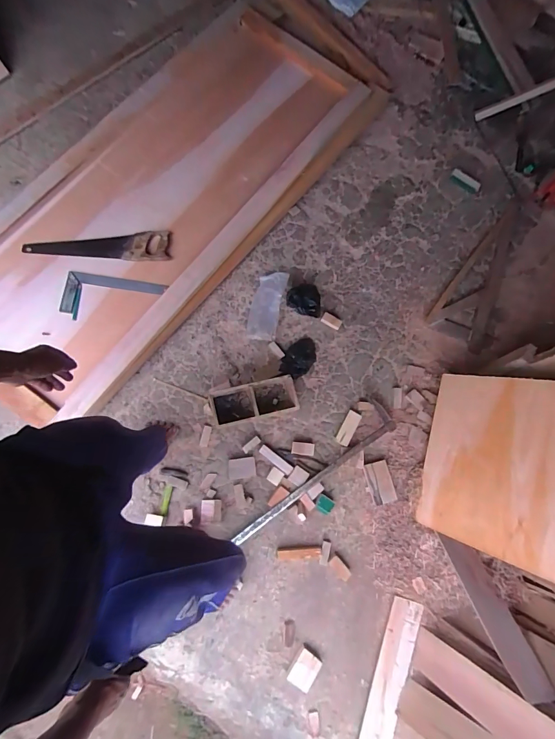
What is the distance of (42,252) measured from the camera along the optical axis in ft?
4.358

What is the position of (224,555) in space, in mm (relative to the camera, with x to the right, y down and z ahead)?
(-106, 369, 737)

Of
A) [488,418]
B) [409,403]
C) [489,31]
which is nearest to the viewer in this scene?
[488,418]

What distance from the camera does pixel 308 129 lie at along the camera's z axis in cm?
158.2

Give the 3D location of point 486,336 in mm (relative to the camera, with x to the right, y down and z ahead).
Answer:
(820, -128, 1459)

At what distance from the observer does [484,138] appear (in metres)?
1.739

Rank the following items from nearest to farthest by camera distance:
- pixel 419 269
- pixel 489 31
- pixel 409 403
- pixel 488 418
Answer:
pixel 488 418
pixel 409 403
pixel 419 269
pixel 489 31

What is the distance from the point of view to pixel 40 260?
132.3cm

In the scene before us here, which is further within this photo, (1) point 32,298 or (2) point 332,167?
(2) point 332,167

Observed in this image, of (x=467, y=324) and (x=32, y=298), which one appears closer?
(x=32, y=298)

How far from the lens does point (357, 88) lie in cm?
165.2

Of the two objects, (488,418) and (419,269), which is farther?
(419,269)

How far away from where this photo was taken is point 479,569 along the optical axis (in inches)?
45.78

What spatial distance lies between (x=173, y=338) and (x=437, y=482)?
3.488 ft

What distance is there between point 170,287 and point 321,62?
1232 millimetres

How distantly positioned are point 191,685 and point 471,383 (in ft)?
4.432

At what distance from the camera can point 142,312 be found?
133.9 cm

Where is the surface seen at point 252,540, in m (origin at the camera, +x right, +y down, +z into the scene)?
(-0.085, 0.583, 1.270)

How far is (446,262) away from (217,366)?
106.4cm

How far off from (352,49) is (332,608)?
91.68 inches

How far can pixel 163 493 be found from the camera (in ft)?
4.161

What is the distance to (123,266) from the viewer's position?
1.341m

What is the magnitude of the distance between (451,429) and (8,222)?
1.753 meters
